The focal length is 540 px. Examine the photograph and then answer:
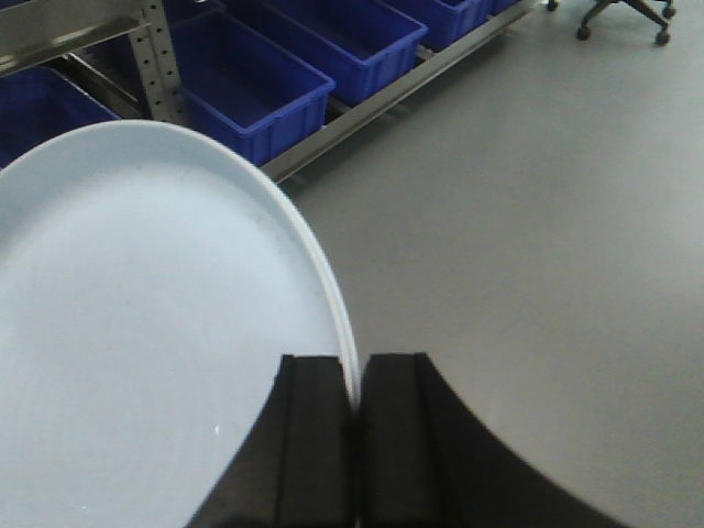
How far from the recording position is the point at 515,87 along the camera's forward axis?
86.39 inches

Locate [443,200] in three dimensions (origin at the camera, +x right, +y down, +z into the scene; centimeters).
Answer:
(28.4, -14.0, 170.1)

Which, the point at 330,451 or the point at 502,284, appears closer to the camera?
the point at 330,451

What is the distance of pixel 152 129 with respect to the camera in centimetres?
18.4

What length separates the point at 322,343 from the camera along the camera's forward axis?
14.9 centimetres

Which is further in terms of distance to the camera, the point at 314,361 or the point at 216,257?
the point at 216,257

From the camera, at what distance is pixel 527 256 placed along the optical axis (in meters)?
1.51

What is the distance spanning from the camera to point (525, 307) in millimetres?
1388

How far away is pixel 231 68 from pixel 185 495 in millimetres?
1798

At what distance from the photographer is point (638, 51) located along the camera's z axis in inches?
93.75

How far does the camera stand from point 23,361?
0.19 metres

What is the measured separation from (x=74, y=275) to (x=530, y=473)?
165 millimetres

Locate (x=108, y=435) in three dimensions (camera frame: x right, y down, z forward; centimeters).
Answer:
(-7.7, 6.0, 17.3)

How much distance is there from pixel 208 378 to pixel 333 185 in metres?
1.62

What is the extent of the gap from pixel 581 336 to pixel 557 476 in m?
0.36

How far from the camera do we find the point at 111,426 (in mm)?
174

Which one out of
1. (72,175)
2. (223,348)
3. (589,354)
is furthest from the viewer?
(589,354)

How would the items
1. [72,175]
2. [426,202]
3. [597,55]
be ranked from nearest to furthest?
[72,175]
[426,202]
[597,55]

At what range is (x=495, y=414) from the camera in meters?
1.18

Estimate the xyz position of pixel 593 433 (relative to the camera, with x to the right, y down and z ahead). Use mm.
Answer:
(500, 393, 1143)

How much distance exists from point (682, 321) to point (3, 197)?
1.49 meters

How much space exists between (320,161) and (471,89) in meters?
0.75
